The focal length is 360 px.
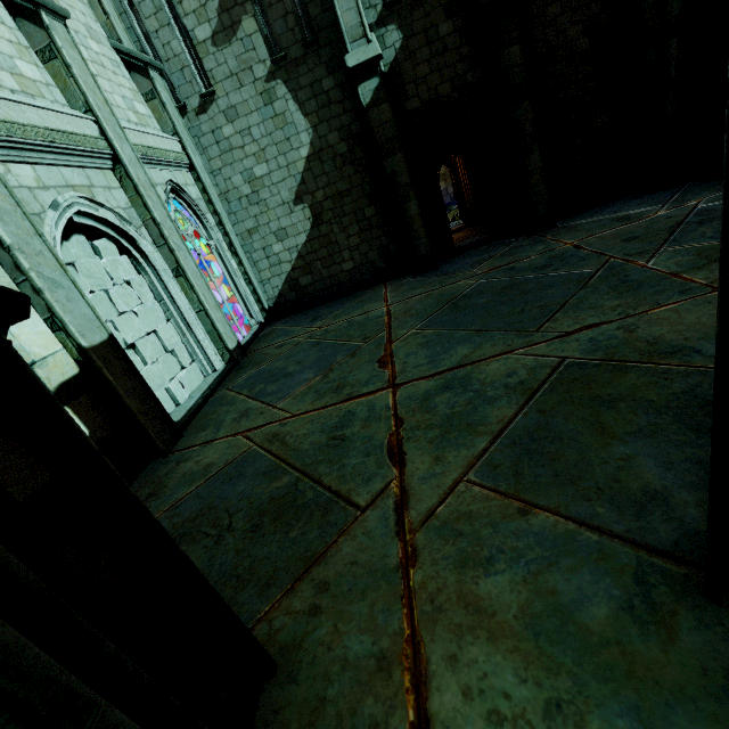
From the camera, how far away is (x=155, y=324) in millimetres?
7508

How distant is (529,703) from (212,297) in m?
8.79

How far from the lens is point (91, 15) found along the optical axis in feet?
28.0

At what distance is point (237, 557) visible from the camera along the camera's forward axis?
11.3 ft

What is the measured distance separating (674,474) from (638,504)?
392mm

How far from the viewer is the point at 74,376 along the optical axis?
5.11m

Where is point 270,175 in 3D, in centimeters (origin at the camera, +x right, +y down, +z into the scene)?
(-268, -537, 1038)

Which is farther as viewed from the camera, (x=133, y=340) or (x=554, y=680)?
(x=133, y=340)

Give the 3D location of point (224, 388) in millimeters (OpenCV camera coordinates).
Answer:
(-2962, 520, 7738)

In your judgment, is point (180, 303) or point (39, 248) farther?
point (180, 303)

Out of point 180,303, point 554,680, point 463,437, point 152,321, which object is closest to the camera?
point 554,680

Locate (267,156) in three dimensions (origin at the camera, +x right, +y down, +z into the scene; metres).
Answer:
(-2.73, -5.82, 10.20)

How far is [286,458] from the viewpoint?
4613 mm

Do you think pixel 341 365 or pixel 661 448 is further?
pixel 341 365

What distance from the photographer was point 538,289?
6.48 m

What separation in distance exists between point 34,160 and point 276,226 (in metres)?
5.95

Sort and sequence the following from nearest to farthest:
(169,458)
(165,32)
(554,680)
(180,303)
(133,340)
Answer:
(554,680) → (169,458) → (133,340) → (180,303) → (165,32)

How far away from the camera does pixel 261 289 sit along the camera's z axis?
457 inches

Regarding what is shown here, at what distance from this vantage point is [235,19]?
9.04 metres

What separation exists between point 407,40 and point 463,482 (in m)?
10.8

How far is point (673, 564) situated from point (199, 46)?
13169mm

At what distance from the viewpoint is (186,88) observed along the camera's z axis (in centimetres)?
968

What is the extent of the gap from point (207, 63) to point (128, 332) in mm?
7667
